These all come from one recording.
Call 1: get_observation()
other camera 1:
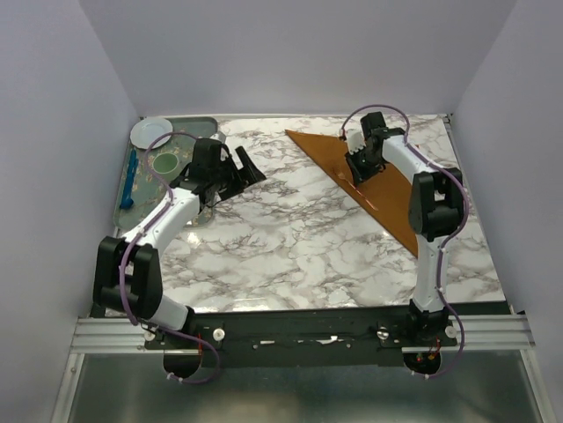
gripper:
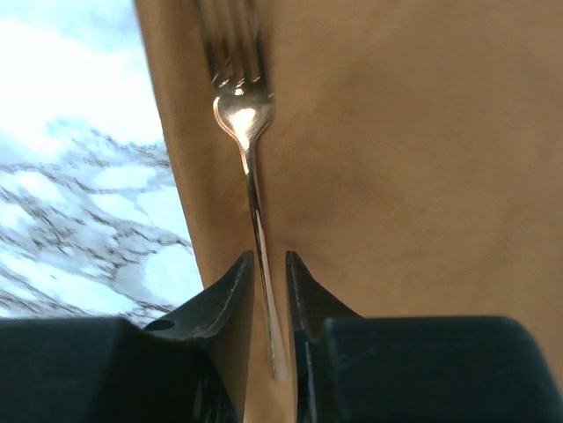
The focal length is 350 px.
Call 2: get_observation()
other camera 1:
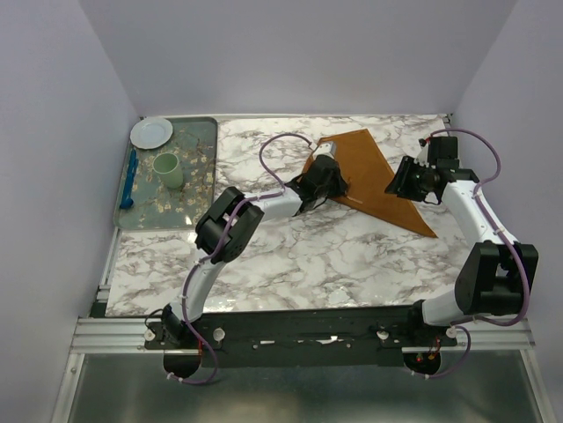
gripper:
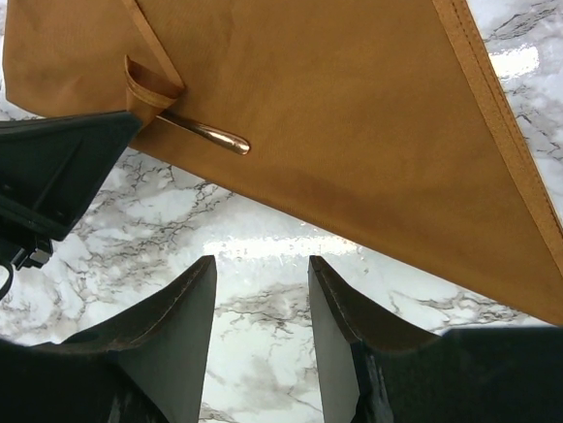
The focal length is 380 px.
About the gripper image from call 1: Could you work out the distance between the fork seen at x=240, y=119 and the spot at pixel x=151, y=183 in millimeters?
About 55 mm
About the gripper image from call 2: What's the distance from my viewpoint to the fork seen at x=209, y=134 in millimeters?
About 275 mm
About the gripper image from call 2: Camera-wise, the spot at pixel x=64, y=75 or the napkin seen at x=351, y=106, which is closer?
The napkin seen at x=351, y=106
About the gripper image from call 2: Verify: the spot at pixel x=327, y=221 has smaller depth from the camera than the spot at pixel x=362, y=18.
No
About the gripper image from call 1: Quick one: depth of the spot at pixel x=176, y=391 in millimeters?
About 51 mm
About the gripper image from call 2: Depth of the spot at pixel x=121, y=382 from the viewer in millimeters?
About 60 mm
